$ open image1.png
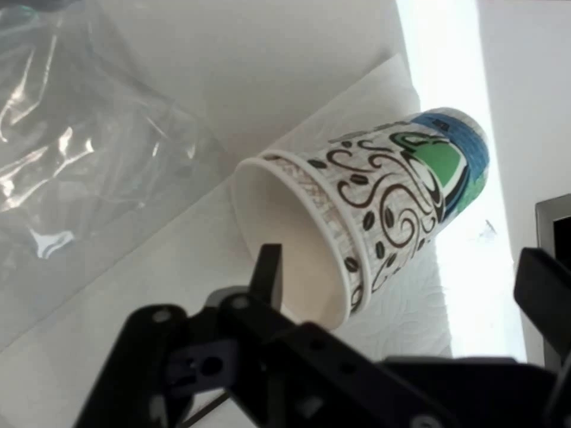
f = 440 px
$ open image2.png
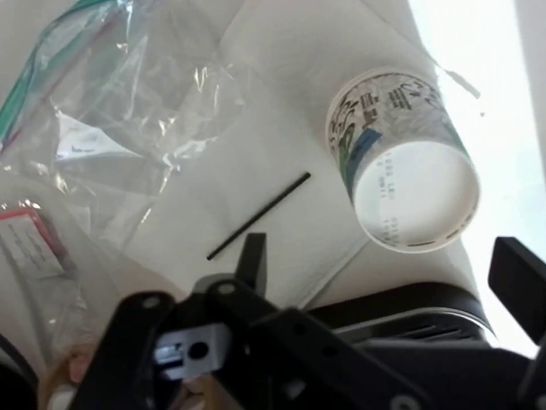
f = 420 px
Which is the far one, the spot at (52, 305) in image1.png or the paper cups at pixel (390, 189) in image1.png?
the spot at (52, 305) in image1.png
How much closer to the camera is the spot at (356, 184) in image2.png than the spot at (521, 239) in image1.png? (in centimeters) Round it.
13 cm
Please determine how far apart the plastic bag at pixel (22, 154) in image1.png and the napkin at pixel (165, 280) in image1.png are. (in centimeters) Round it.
about 9 cm
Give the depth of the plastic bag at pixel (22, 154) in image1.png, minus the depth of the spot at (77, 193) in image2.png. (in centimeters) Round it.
-16 cm
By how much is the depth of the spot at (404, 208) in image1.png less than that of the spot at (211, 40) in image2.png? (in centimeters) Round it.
11 cm
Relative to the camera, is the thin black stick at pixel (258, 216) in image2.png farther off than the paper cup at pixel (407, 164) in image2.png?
yes
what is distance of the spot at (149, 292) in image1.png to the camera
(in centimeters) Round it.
about 23 cm
